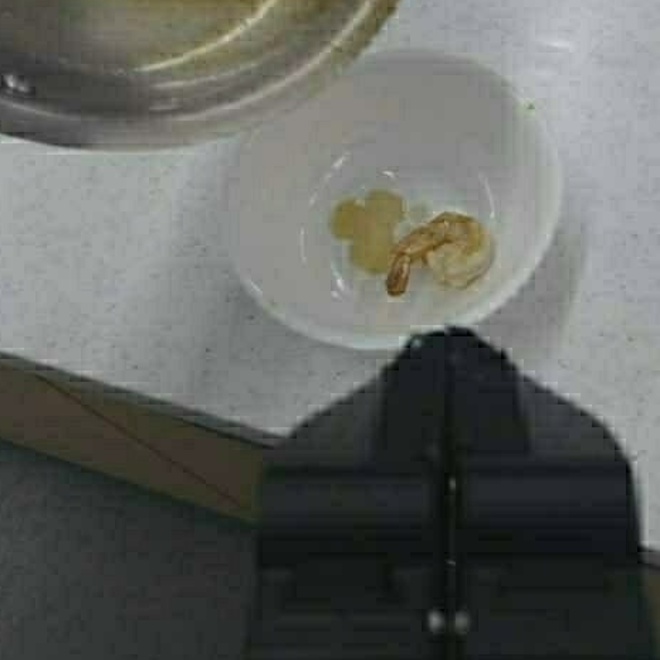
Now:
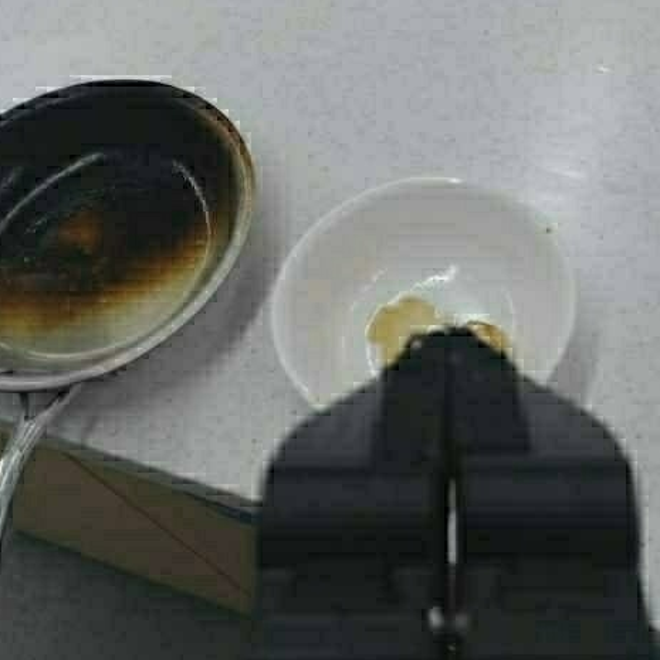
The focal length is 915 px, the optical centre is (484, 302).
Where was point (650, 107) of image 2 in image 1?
out of view
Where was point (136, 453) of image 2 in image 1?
[79, 365]
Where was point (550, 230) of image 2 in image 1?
[533, 107]
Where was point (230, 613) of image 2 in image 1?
[217, 509]
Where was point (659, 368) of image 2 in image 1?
[654, 262]
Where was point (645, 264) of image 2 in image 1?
[639, 146]
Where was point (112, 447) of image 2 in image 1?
[52, 359]
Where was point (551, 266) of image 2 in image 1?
[533, 149]
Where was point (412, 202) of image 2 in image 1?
[375, 78]
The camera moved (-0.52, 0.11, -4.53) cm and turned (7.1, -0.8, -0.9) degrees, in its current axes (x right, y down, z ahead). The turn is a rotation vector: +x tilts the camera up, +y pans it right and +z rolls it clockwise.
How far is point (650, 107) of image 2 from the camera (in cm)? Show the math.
Same point in image 1: out of view, so can't triangulate
Estimated depth ≈ 51.2 cm
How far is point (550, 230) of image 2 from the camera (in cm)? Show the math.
Same point in image 1: (533, 107)
Lens distortion: small
Without the rotation = (533, 107) rotated by (-7.1, 0.8, 0.9) degrees = (547, 224)
Disparity in y = 224 - 230 = -6 px, too small to triangulate
Estimated depth ≈ 43.8 cm
